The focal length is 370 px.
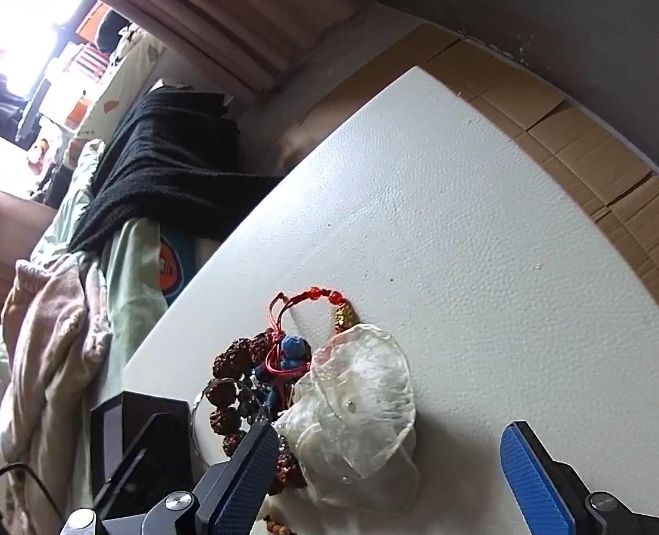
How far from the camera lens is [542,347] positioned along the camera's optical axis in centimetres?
11.9

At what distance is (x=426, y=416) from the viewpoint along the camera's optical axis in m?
0.140

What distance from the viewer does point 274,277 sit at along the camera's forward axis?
9.49 inches

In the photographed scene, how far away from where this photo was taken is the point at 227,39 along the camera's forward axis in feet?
3.865

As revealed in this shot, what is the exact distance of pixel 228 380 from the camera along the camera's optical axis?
201 mm

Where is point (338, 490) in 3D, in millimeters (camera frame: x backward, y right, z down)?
(-138, 1, 96)

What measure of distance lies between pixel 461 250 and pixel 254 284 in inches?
5.80

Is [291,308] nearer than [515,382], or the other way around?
[515,382]

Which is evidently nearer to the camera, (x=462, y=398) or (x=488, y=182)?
(x=462, y=398)

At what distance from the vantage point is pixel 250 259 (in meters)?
0.266

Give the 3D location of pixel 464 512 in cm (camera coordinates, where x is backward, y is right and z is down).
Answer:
(-11.3, 5.1, 9.5)

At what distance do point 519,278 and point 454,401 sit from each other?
0.058 metres

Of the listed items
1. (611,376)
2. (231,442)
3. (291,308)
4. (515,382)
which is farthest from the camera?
(291,308)

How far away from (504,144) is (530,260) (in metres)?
0.065

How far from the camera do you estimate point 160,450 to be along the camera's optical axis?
0.132m

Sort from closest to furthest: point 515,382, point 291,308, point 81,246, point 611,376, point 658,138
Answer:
point 611,376, point 515,382, point 291,308, point 658,138, point 81,246

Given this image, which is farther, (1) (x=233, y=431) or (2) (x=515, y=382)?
(1) (x=233, y=431)

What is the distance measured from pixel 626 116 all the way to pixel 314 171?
1.925 ft

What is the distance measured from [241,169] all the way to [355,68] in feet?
1.812

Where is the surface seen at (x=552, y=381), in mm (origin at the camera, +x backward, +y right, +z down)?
(-112, 81, 40)

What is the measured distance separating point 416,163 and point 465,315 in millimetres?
92

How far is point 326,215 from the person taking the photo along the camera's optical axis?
228mm

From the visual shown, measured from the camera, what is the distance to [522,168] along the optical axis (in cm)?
15.0
